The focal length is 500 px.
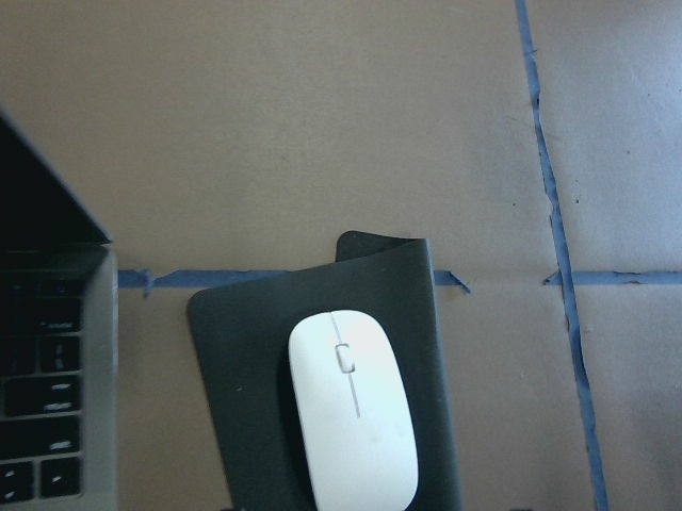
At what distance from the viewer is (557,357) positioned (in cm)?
32.6

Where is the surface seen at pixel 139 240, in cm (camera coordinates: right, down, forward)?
(-10.8, -1.0, 26.5)

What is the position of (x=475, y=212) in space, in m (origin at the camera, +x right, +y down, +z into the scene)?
(0.090, -0.031, 0.333)

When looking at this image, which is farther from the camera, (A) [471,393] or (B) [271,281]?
(A) [471,393]

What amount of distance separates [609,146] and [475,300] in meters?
0.181

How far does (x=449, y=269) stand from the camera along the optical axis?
31.7 centimetres

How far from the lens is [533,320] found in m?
0.327

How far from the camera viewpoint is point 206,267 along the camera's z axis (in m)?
0.272

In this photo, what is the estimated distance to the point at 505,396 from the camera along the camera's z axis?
30.8 cm

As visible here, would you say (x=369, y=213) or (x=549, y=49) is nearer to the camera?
(x=369, y=213)

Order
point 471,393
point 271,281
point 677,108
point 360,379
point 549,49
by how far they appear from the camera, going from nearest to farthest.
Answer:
point 360,379 → point 271,281 → point 471,393 → point 549,49 → point 677,108

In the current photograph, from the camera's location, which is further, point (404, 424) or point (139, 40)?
point (139, 40)

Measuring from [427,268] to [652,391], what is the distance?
193 mm

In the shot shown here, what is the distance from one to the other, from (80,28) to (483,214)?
0.888 feet

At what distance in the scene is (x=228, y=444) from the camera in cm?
25.3

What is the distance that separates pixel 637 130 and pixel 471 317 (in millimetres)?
229

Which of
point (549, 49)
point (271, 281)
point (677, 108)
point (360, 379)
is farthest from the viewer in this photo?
point (677, 108)

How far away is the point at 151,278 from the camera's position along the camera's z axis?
0.860ft

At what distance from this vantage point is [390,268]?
291mm

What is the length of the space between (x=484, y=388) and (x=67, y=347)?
0.232 meters

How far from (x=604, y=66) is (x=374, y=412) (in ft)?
1.134

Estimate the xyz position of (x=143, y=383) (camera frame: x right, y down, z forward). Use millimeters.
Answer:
(-100, 63, 249)

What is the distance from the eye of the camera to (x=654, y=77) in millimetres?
422
